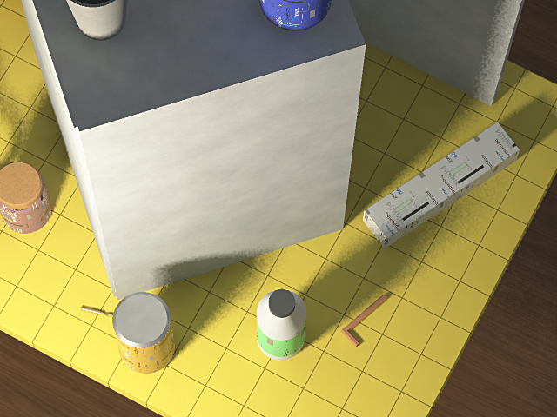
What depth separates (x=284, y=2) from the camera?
1835 mm

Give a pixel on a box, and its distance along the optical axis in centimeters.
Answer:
(440, 185), 238.6 centimeters

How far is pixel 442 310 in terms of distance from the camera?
2.373 m

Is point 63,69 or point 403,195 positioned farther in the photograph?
point 403,195

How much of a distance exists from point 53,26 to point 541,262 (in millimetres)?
1466

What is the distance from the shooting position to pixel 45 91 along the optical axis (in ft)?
8.079

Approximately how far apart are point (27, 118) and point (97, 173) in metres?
0.501

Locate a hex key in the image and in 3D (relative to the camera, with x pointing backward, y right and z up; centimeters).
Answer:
(359, 319), at (-236.2, 9.7, -13.2)

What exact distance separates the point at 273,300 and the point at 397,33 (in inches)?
15.66

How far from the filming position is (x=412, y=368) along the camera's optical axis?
2349 millimetres

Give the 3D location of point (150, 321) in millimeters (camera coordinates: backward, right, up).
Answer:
(-2239, -144, -127)

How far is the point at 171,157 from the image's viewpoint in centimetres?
199.9

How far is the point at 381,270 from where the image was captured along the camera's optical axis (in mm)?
2389

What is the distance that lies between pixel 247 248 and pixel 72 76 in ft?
1.739

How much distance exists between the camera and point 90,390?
122.57 inches

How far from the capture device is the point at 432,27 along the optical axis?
2349 millimetres

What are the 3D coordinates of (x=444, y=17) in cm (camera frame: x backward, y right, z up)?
(-231.0, 19.2, 22.2)

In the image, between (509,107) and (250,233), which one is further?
(509,107)

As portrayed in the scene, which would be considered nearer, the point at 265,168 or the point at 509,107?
the point at 265,168
